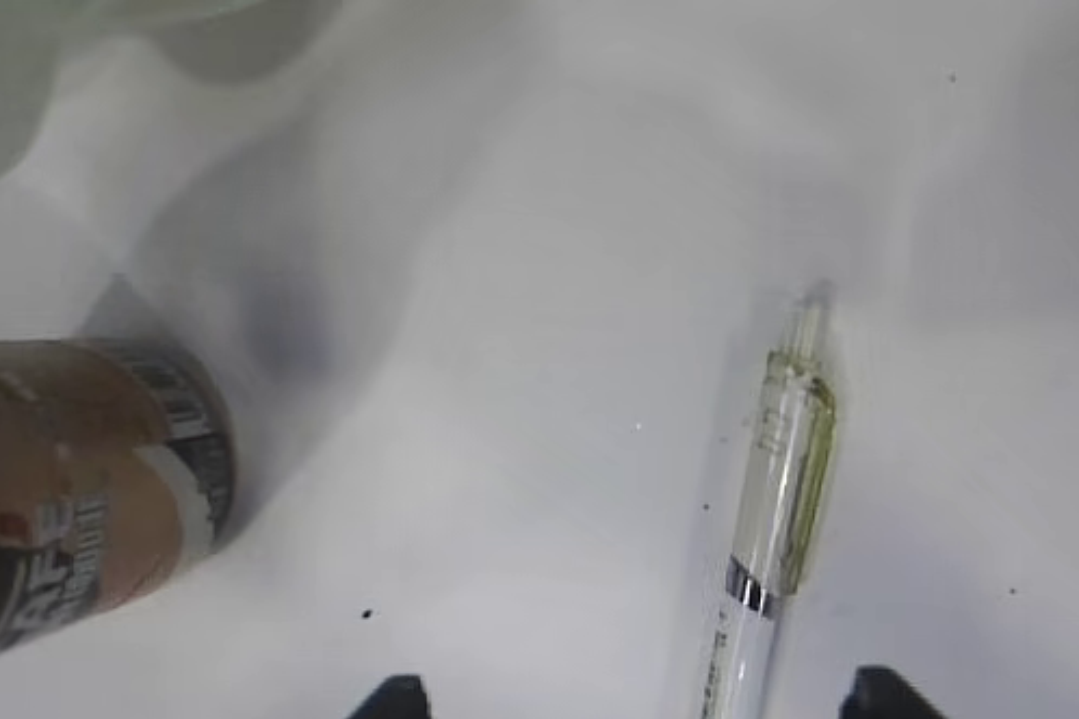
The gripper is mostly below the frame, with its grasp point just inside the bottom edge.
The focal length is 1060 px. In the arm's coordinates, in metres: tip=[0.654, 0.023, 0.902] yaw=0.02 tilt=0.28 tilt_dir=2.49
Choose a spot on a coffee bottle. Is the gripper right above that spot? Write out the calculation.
Coffee bottle: at (70, 520)
Spot straight below the gripper: (728, 476)
Offset right in the picture ≈ -0.108 m
Offset up in the picture ≈ 0.001 m
Picture right, in the arm's axes = (cos(yaw), sin(yaw)) = (cos(0.02), sin(0.02)) = (1.000, 0.020)
Picture up, in the arm's axes = (-sin(yaw), cos(yaw)) = (-0.020, 1.000)
Move = offset right * picture right + offset up * picture up = -0.108 * (1.000, 0.020) + 0.001 * (-0.020, 1.000) = (-0.108, -0.001) m
New position = tip + move = (0.654, 0.023) + (-0.108, -0.001) = (0.546, 0.022) m
Distance to move = sqrt((-0.108)^2 + (-0.001)^2) = 0.108 m
Lined up (within 0.02 m)? 0.108 >= 0.02, so no
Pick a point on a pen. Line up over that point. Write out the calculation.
Pen: at (761, 620)
Spot straight below the gripper: (728, 476)
Offset right in the picture ≈ 0.008 m
Offset up in the picture ≈ -0.027 m
Picture right, in the arm's axes = (cos(yaw), sin(yaw)) = (cos(0.02), sin(0.02)) = (1.000, 0.020)
Picture up, in the arm's axes = (-sin(yaw), cos(yaw)) = (-0.020, 1.000)
Move = offset right * picture right + offset up * picture up = 0.008 * (1.000, 0.020) + (-0.027) * (-0.020, 1.000) = (0.009, -0.027) m
New position = tip + move = (0.654, 0.023) + (0.009, -0.027) = (0.663, -0.004) m
Distance to move = sqrt(0.009^2 + (-0.027)^2) = 0.028 m
Lined up before moving (within 0.02 m)? 0.028 >= 0.02, so no
